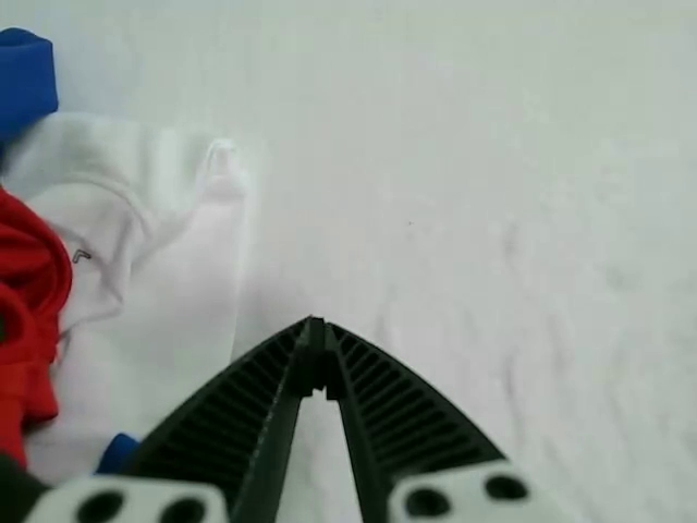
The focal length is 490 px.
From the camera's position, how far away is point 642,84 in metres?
0.174

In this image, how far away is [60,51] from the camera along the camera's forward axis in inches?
7.57

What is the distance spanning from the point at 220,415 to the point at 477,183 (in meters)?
0.115

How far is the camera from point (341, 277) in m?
0.159

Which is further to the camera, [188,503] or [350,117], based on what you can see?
[350,117]

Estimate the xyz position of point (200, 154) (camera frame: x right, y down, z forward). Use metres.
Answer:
(-0.047, -0.035, 0.158)

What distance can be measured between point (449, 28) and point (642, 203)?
0.093m

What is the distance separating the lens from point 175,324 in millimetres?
149

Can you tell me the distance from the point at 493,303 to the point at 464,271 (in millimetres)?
13

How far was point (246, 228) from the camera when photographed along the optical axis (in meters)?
0.165

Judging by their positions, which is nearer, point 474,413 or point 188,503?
point 188,503

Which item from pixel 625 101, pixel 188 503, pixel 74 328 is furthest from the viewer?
pixel 625 101

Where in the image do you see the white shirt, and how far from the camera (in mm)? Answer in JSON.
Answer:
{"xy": [143, 218], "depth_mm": 147}

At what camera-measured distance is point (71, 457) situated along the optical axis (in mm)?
123

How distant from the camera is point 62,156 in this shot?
152 millimetres

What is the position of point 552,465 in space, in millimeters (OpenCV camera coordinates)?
(58, 58, 140)

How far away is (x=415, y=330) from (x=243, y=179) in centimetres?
7.7

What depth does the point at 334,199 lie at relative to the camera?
0.167 m
